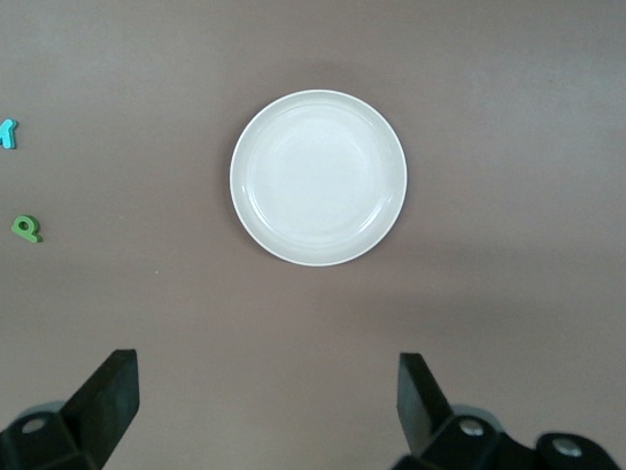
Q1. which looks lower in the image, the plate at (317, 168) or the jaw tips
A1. The jaw tips.

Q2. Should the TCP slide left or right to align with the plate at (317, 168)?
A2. Right.

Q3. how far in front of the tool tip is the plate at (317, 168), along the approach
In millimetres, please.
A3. 359 mm.

